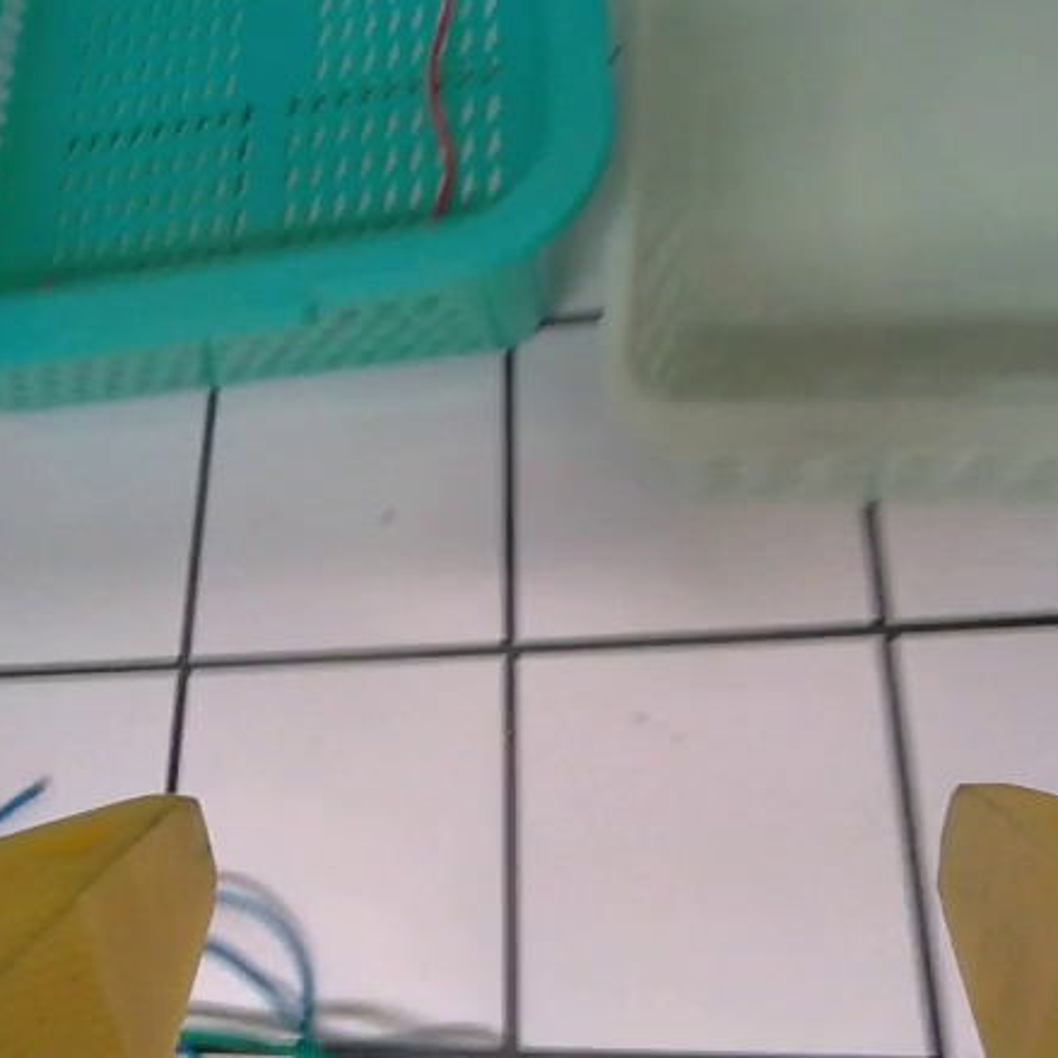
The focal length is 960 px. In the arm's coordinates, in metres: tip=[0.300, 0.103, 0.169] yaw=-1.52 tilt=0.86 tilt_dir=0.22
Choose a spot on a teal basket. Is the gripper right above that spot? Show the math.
Teal basket: pixel (112, 148)
Spot straight below the gripper: (699, 856)
Gap right in the image ~ -0.198 m
Gap up in the image ~ 0.248 m
Image right, in the arm's axes = (cos(yaw), sin(yaw)) = (cos(-1.52), sin(-1.52)) = (0.051, -0.999)
Image up, in the arm's axes = (-sin(yaw), cos(yaw)) = (0.999, 0.051)
Move = gap right * image right + gap up * image up = -0.198 * (0.051, -0.999) + 0.248 * (0.999, 0.051) = (0.238, 0.210) m
New position = tip + move = (0.300, 0.103) + (0.238, 0.210) = (0.538, 0.313) m
Distance to move = sqrt(0.238**2 + 0.210**2) = 0.317 m
Lined up (within 0.02 m)? 0.317 >= 0.02, so no
